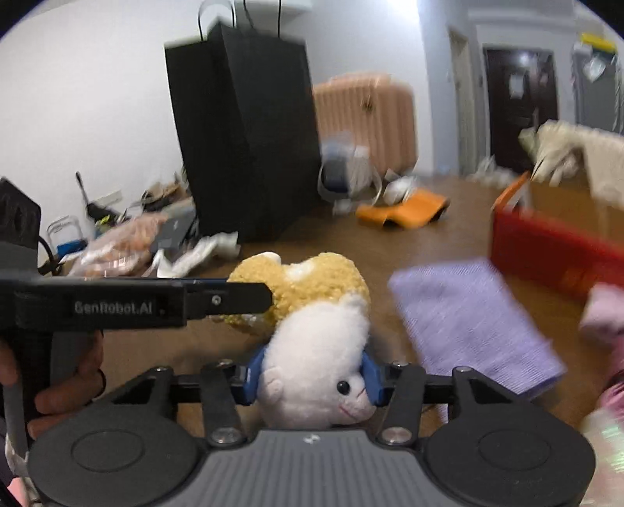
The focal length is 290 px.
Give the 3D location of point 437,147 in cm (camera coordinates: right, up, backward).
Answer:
(121.1, 132.7, -243.8)

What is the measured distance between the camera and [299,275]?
166 millimetres

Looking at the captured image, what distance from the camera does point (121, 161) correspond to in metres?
1.897

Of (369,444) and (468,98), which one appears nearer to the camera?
(369,444)

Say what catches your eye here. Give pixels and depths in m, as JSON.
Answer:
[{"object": "tall black paper bag", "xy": [241, 137], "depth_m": 0.311}, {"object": "red box", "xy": [553, 254], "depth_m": 0.200}, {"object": "purple cloth", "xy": [467, 324], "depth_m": 0.166}]

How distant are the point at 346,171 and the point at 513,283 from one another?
14.87 inches

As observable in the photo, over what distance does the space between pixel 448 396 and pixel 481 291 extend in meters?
0.127

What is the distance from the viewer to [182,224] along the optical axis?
0.400 metres

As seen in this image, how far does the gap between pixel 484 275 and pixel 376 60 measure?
9.970ft

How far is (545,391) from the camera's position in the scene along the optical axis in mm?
137

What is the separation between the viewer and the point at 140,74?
5.571ft

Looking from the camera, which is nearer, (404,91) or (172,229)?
(172,229)

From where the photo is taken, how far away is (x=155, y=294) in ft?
0.335

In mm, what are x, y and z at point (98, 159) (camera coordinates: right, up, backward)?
(-1791, 1019, -1738)

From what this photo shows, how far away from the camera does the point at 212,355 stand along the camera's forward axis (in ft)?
0.725

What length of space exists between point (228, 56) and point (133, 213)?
2.126 meters

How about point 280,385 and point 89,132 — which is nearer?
point 280,385

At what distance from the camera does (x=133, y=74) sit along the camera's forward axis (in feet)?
5.425
